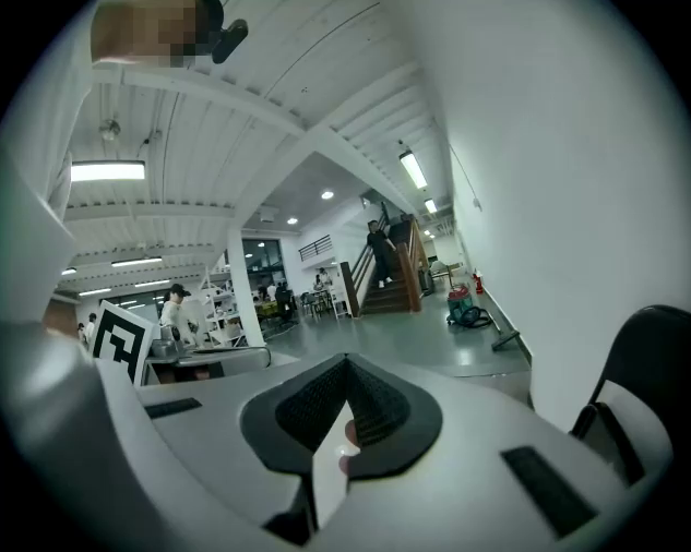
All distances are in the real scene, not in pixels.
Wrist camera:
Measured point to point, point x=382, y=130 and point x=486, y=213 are 5.2 feet apart.
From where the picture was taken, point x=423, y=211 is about 14.1 feet away.
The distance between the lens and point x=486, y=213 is 4.1 feet.
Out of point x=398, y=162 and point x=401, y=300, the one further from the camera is point x=401, y=300.
